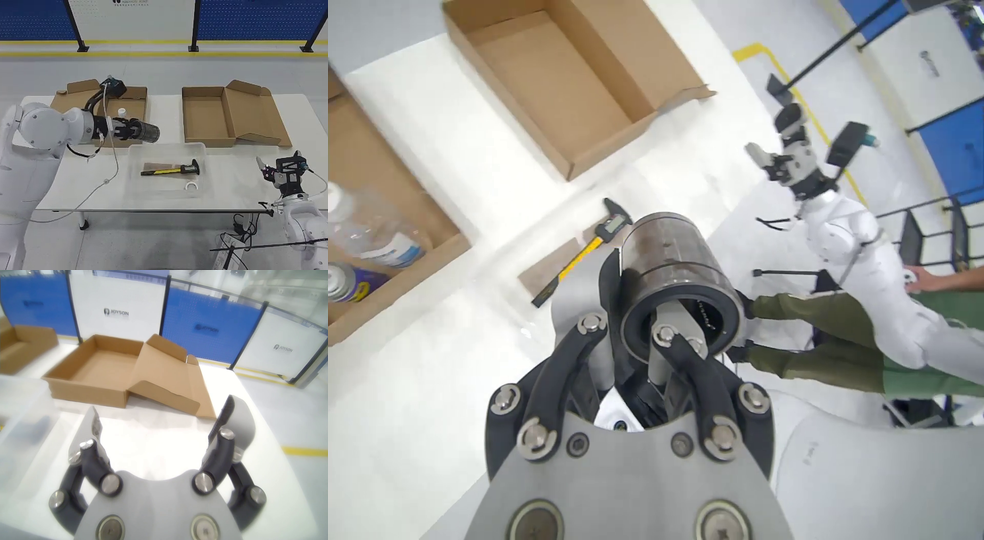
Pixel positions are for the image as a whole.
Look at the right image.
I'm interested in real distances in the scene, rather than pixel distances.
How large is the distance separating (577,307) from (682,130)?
595mm

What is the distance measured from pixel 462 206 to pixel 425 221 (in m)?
0.053

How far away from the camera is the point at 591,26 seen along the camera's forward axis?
41.9 cm

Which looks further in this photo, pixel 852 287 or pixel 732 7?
pixel 732 7

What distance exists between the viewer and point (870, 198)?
2390 mm

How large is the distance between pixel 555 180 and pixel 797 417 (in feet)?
2.004

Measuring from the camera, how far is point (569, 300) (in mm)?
104

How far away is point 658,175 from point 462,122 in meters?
0.360

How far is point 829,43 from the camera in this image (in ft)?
8.972

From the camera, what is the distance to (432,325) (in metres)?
0.336

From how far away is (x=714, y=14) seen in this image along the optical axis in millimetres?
1897

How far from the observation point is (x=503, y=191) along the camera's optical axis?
0.395 meters

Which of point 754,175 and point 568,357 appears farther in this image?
point 754,175

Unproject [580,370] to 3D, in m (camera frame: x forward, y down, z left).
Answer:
(0.082, 0.033, 0.019)

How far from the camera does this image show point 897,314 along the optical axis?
0.459 meters

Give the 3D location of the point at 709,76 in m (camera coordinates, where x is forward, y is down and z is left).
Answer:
(0.622, -0.519, -0.187)

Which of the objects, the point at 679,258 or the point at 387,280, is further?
the point at 387,280
